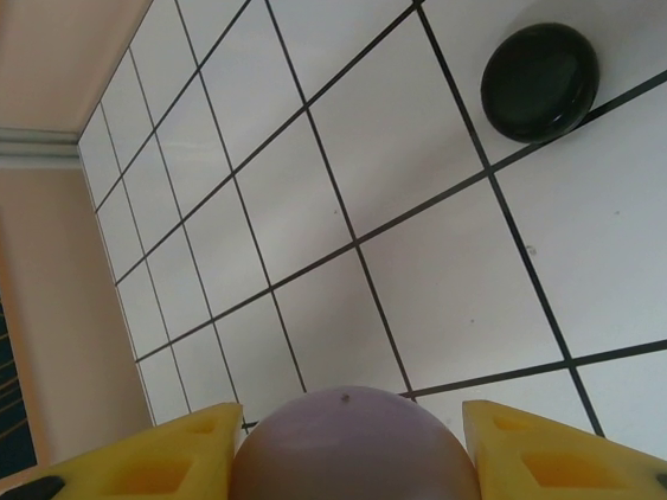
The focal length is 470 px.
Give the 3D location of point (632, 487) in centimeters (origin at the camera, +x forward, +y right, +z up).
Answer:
(5.9, 3.9, -3.1)

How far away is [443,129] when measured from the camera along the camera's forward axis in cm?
24.9

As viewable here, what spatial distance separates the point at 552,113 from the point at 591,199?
0.138 feet

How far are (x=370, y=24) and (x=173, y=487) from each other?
0.27 metres

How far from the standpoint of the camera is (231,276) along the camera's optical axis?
40.8cm

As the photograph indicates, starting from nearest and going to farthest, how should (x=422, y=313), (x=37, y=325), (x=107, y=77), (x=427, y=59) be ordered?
1. (x=427, y=59)
2. (x=422, y=313)
3. (x=107, y=77)
4. (x=37, y=325)

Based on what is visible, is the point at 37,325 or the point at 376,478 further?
the point at 37,325

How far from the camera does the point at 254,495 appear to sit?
8.3cm

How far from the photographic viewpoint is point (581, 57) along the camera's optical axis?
184 millimetres

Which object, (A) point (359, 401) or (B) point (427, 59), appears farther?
(B) point (427, 59)

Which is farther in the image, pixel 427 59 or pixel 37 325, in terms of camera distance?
pixel 37 325

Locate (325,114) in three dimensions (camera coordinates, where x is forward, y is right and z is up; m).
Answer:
(0.308, -0.005, 0.089)

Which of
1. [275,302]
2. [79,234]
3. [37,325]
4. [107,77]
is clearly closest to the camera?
[275,302]

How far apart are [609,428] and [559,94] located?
15.0 centimetres

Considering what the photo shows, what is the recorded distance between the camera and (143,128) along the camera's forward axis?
0.49 m

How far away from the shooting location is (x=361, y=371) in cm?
31.2

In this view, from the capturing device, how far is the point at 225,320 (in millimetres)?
423

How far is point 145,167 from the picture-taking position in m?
0.50

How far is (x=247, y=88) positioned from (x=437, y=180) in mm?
185

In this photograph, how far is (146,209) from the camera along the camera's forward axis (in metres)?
0.51

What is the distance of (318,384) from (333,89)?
8.16 inches

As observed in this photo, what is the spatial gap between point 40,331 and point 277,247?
0.40m

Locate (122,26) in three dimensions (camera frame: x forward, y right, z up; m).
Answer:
(0.500, -0.224, 0.237)
